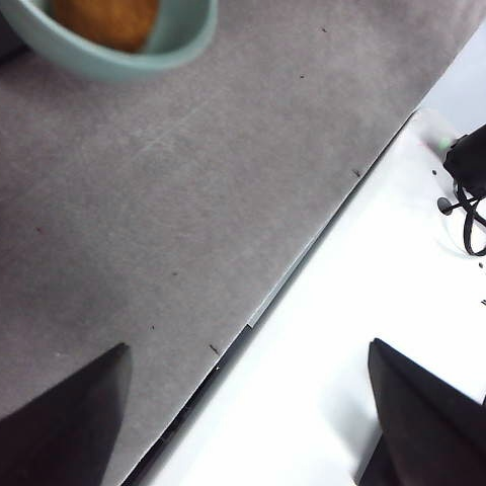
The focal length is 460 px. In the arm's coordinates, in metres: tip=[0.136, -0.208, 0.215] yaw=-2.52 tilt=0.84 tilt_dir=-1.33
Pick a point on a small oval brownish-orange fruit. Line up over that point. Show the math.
Small oval brownish-orange fruit: at (118, 24)
Going straight down, the gripper lands at: (135, 406)
Offset right in the picture ≈ -0.044 m
Offset up in the picture ≈ 0.224 m
Picture right, in the arm's axes = (cos(yaw), sin(yaw)) = (cos(-2.52), sin(-2.52)) = (-0.813, -0.582)
Picture up, in the arm's axes = (-sin(yaw), cos(yaw)) = (0.582, -0.813)
Move = offset right × picture right + offset up × picture up = -0.044 × (-0.813, -0.582) + 0.224 × (0.582, -0.813) = (0.166, -0.157) m
Target = tip + move = (0.136, -0.208) + (0.166, -0.157) = (0.302, -0.365) m
Length of the move = √(0.166² + (-0.157)²) = 0.228 m
Lined up already (within 0.02 m)? 0.228 ≥ 0.02, so no
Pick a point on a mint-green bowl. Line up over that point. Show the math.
Mint-green bowl: at (52, 35)
Going straight down, the gripper lands at: (135, 406)
Offset right in the picture ≈ -0.076 m
Offset up in the picture ≈ 0.177 m
Picture right, in the arm's axes = (cos(yaw), sin(yaw)) = (cos(-2.52), sin(-2.52)) = (-0.813, -0.582)
Picture up, in the arm's axes = (-sin(yaw), cos(yaw)) = (0.582, -0.813)
Move = offset right × picture right + offset up × picture up = -0.076 × (-0.813, -0.582) + 0.177 × (0.582, -0.813) = (0.165, -0.100) m
Target = tip + move = (0.136, -0.208) + (0.165, -0.100) = (0.301, -0.308) m
Length of the move = √(0.165² + (-0.100)²) = 0.193 m
Lined up already (within 0.02 m)? 0.193 ≥ 0.02, so no
